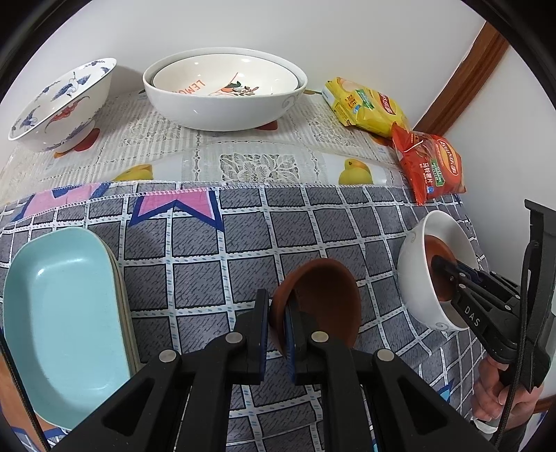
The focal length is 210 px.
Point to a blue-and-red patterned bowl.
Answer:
(58, 104)

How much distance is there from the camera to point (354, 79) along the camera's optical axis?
1.033 ft

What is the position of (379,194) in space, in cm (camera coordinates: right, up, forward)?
(12.4, 5.6, 22.8)

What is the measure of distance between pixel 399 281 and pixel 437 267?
0.05m

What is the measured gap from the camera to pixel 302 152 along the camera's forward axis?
22.1 cm

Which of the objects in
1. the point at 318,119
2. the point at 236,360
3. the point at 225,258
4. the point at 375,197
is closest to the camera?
the point at 236,360

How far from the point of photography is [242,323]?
8.9cm

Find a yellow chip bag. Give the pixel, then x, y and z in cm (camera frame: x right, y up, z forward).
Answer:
(365, 104), at (13.7, 20.7, 25.1)

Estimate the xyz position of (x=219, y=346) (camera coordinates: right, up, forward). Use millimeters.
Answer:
(-20, -38, 69)

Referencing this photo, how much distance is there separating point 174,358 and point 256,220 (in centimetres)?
13.3

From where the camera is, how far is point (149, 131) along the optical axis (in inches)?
7.86

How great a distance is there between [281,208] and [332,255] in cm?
6.2

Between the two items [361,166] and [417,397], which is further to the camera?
[361,166]

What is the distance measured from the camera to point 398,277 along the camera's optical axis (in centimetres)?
17.8

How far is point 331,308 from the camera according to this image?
0.14m

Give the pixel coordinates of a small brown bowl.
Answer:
[323, 296]

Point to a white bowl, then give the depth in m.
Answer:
[410,250], 0.159 m

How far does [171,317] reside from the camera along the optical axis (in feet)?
0.43

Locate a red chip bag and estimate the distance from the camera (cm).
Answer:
[431,167], 22.7 cm

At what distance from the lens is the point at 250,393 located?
118mm

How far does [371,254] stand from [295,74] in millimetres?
245

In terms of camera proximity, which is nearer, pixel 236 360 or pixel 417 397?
pixel 417 397
